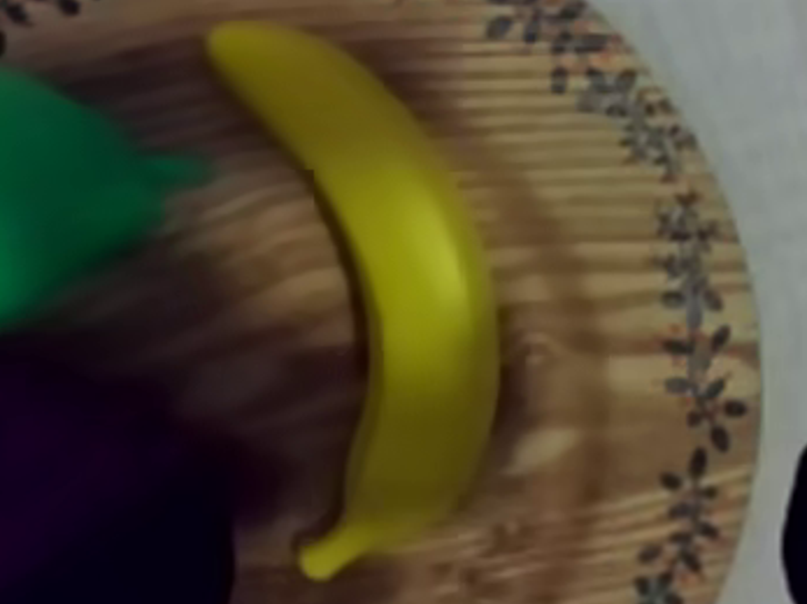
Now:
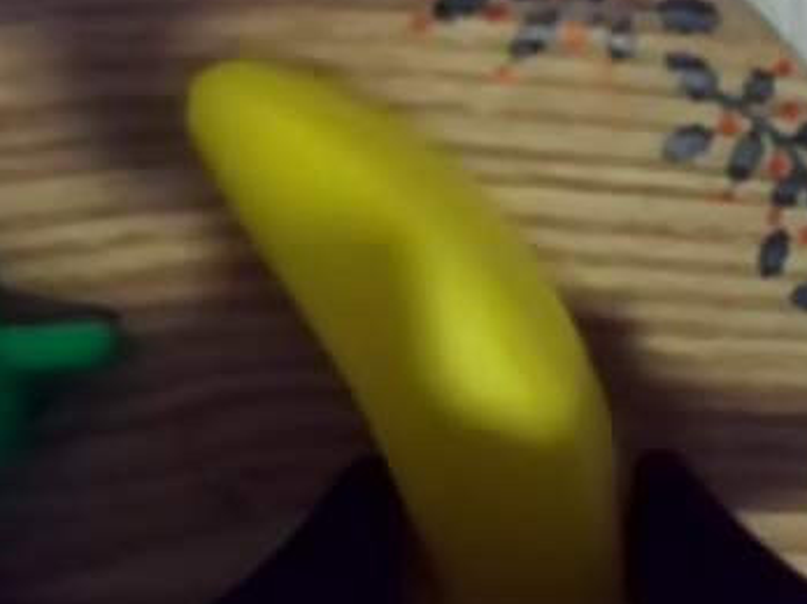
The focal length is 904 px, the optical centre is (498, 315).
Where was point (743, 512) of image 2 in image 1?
[579, 243]
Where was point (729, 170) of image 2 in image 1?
[524, 38]
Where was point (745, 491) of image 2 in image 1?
[577, 230]
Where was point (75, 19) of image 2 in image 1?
out of view
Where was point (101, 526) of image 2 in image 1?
[194, 293]
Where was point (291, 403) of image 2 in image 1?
[306, 196]
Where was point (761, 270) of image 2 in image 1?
[554, 89]
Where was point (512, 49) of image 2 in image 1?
out of view
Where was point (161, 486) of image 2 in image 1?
[232, 259]
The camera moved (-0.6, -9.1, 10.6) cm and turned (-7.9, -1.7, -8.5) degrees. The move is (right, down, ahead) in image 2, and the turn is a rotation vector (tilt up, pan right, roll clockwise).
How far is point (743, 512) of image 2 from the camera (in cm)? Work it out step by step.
In image 1: (579, 243)
Lens distortion: too large to triangulate
Estimated depth ≈ 15.6 cm
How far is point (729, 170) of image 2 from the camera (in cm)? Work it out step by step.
In image 1: (524, 38)
Lens distortion: too large to triangulate
Estimated depth ≈ 13.7 cm
